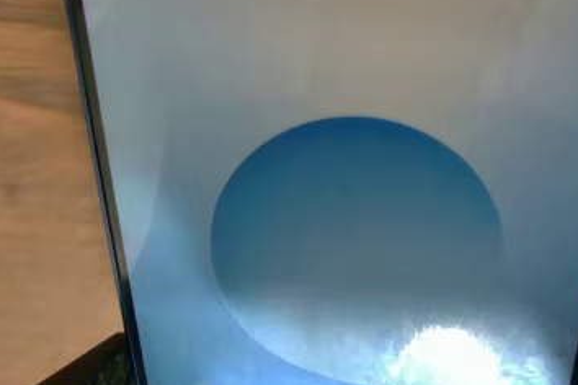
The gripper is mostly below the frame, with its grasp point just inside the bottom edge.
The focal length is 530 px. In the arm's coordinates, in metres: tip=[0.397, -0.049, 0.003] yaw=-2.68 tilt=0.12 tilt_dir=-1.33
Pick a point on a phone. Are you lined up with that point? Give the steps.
Phone: pixel (368, 49)
Going straight down, the gripper lands at: (357, 365)
Gap right in the image ≈ 0.001 m
Gap up in the image ≈ 0.055 m
Image right, in the arm's axes = (cos(yaw), sin(yaw)) = (cos(-2.68), sin(-2.68)) = (-0.895, -0.445)
Image up, in the arm's axes = (-sin(yaw), cos(yaw)) = (0.445, -0.895)
Move = gap right * image right + gap up * image up = 0.001 * (-0.895, -0.445) + 0.055 * (0.445, -0.895) = (0.024, -0.050) m
Goal = tip + move = (0.397, -0.049) + (0.024, -0.050) = (0.421, -0.099) m
Distance to move = sqrt(0.024^2 + (-0.050)^2) = 0.055 m
Lined up (within 0.02 m)? 0.055 >= 0.02, so no
